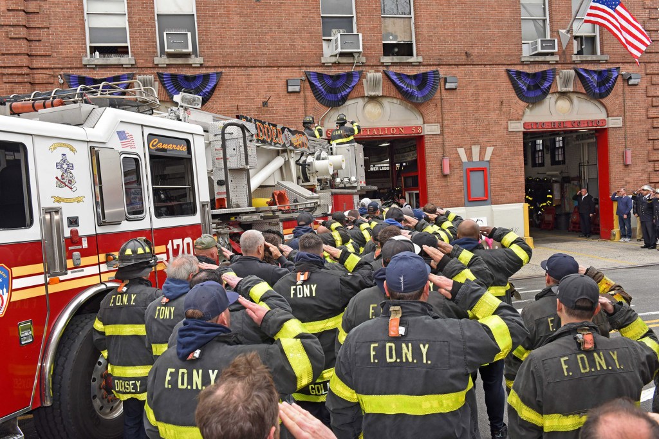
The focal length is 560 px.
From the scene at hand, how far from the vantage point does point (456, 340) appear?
2.80 metres

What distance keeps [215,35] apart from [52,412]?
13.8 m

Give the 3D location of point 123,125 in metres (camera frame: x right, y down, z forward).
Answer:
(-2.11, -0.96, 5.70)

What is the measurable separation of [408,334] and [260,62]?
15063mm

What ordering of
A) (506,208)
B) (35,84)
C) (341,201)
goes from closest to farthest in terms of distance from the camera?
(341,201), (35,84), (506,208)

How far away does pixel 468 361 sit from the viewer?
2793mm

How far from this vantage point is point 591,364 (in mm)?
2844

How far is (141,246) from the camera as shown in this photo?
4.73m

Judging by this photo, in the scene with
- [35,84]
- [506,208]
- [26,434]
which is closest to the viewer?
[26,434]

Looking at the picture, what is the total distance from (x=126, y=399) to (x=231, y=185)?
152 inches

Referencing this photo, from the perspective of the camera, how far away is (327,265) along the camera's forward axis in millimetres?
5215

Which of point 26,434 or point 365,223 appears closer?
point 26,434

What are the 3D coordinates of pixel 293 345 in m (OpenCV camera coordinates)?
(-0.19, 0.66, 2.93)

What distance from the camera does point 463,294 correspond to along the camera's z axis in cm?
323

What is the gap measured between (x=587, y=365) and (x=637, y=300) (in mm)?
8598

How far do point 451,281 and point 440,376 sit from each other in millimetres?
693

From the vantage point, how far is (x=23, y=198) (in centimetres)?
448

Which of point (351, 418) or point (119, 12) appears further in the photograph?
point (119, 12)

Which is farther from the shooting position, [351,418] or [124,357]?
[124,357]

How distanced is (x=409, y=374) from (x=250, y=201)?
5.58m

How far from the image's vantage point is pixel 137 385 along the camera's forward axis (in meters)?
4.31

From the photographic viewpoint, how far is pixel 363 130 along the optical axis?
1789 cm

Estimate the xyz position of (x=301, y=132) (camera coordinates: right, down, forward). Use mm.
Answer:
(-543, -1691, 10812)
